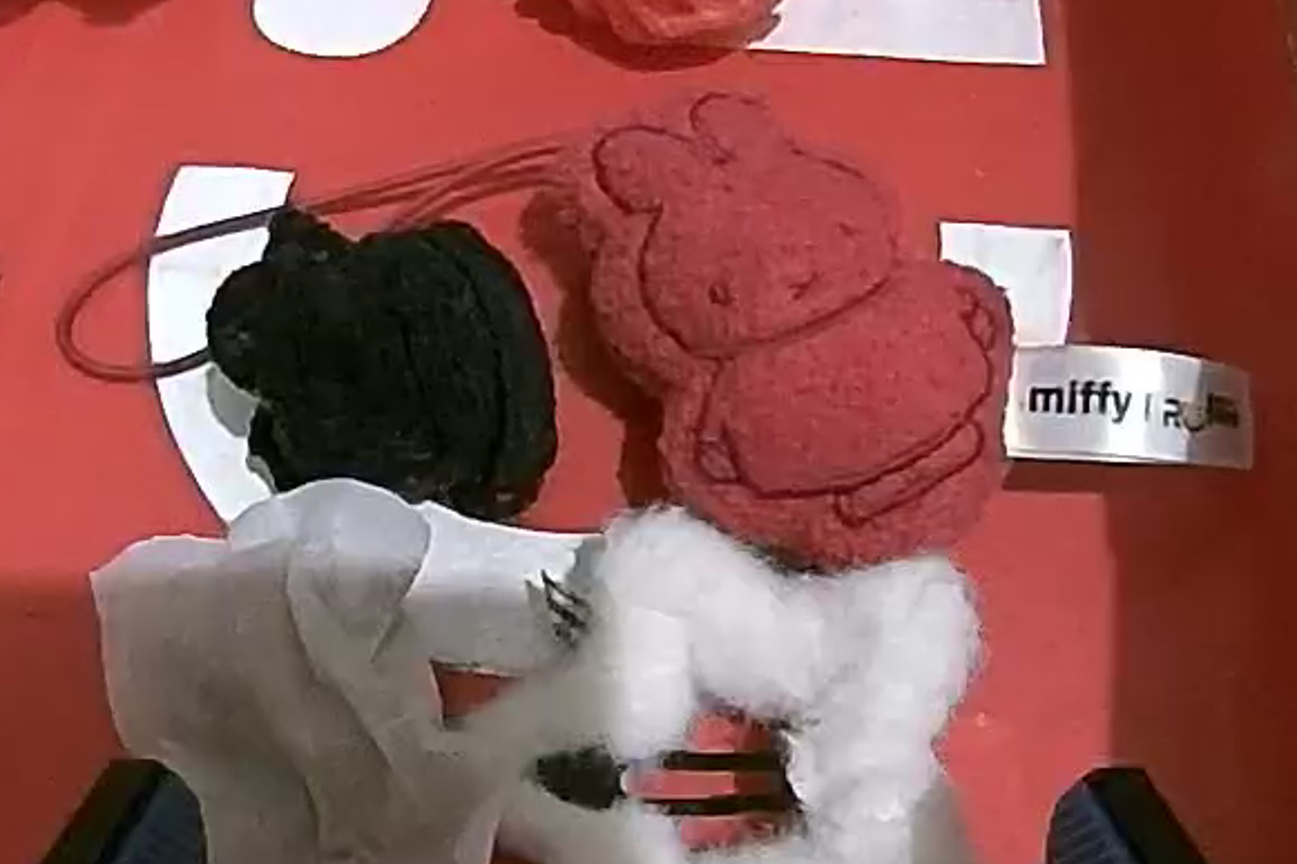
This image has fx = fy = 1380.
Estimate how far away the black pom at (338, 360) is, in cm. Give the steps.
Physical span ≈ 4.2 cm
Opposite edges: (210, 350), (551, 377)
Apparent span = √((551 − 210)² + (377 − 350)²) = 342 px
Distance = focal length × physical span ÷ apparent span = 1380 × 4.2 ÷ 342 = 16.9 cm
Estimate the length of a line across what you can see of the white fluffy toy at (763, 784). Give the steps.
Physical span ≈ 4.7 cm
Opposite edges: (512, 787), (948, 783)
Apparent span = √((948 − 512)² + (787 − 783)²) = 436 px
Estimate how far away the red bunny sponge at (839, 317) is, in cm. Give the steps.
Physical span ≈ 4.2 cm
Opposite edges: (643, 384), (973, 272)
Apparent span = √((973 − 643)² + (384 − 272)²) = 348 px
Distance = focal length × physical span ÷ apparent span = 1380 × 4.2 ÷ 348 = 16.7 cm
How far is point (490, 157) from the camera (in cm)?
20.8
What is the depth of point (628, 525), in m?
0.160
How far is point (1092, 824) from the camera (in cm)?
9.8
